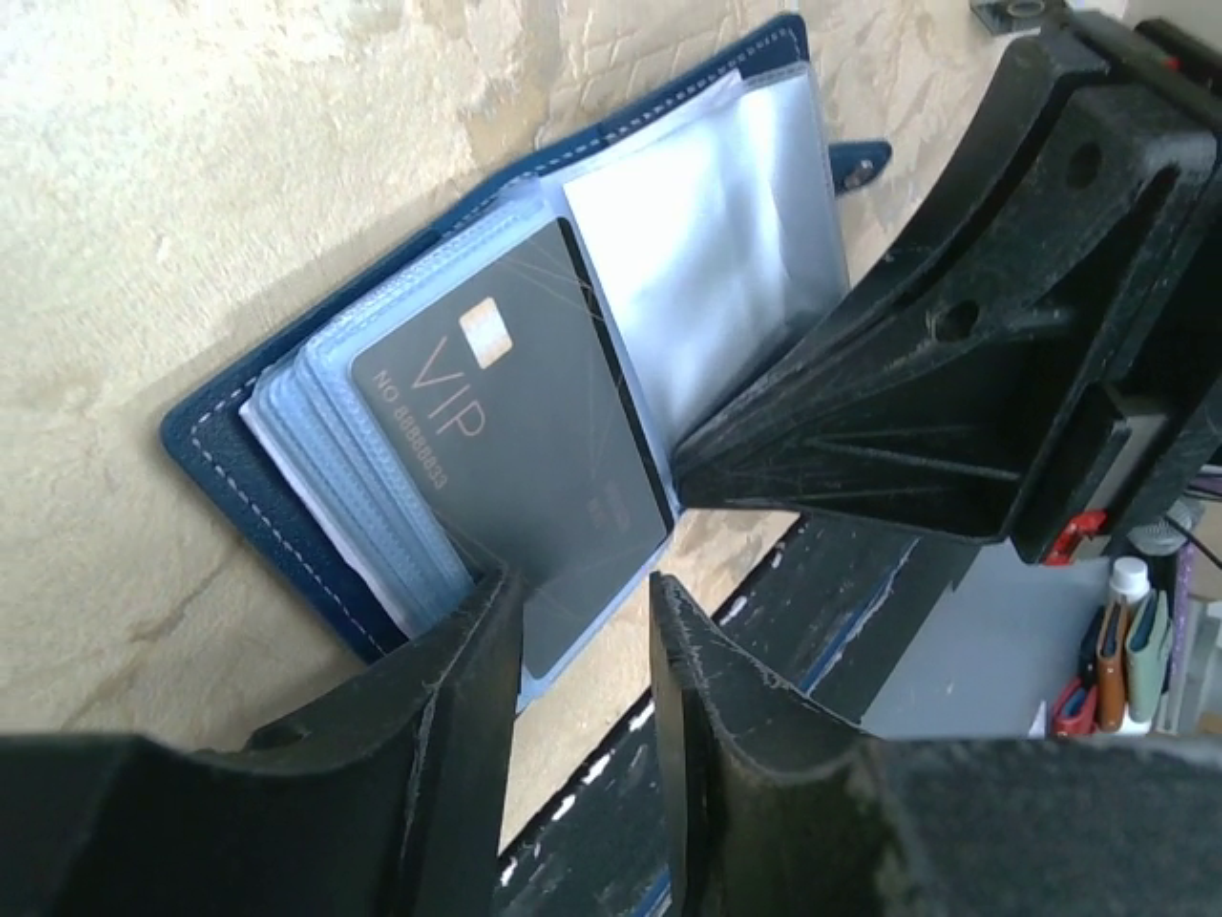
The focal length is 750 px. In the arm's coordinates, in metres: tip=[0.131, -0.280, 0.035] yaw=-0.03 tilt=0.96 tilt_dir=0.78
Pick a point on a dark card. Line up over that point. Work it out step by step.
Dark card: pixel (499, 392)
Where the gripper would land: (541, 571)
Error right in the image ≈ -0.011 m
Error up in the image ≈ 0.039 m
Image right, in the arm's axes = (cos(yaw), sin(yaw)) = (cos(-0.03), sin(-0.03)) = (1.000, -0.030)
Image up, in the arm's axes = (-sin(yaw), cos(yaw)) = (0.030, 1.000)
Move = error right × image right + error up × image up = -0.011 × (1.000, -0.030) + 0.039 × (0.030, 1.000) = (-0.010, 0.039) m
New position = tip + move = (0.131, -0.280) + (-0.010, 0.039) = (0.121, -0.241) m
Length of the move = √((-0.010)² + 0.039²) = 0.040 m
Lined up to begin with (within 0.02 m)? 0.040 ≥ 0.02, so no
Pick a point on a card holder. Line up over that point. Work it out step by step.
Card holder: pixel (205, 434)
Where the gripper would land: (541, 571)
Error right in the image ≈ -0.060 m
Error up in the image ≈ 0.035 m
Image right, in the arm's axes = (cos(yaw), sin(yaw)) = (cos(-0.03), sin(-0.03)) = (1.000, -0.030)
Image up, in the arm's axes = (-sin(yaw), cos(yaw)) = (0.030, 1.000)
Move = error right × image right + error up × image up = -0.060 × (1.000, -0.030) + 0.035 × (0.030, 1.000) = (-0.059, 0.037) m
New position = tip + move = (0.131, -0.280) + (-0.059, 0.037) = (0.072, -0.243) m
Length of the move = √((-0.059)² + 0.037²) = 0.070 m
Lined up to begin with (within 0.02 m)? 0.070 ≥ 0.02, so no
